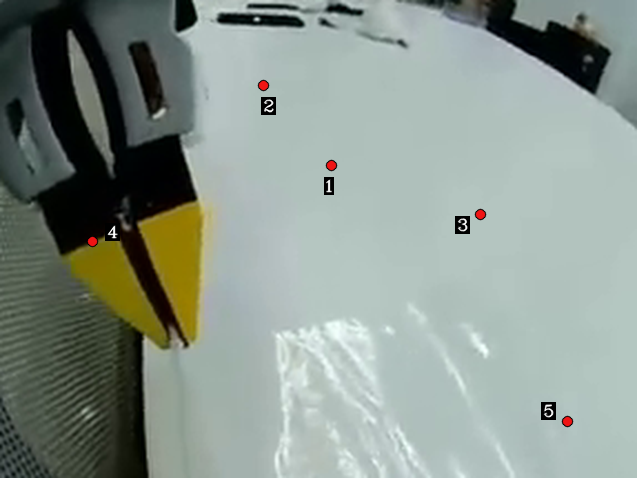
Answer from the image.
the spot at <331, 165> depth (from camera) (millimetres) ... 413
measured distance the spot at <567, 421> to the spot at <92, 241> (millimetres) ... 270
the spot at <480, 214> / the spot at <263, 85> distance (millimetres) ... 304
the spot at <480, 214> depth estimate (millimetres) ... 404
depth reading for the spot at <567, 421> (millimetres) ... 241
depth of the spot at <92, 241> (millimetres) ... 138
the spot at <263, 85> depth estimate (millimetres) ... 554
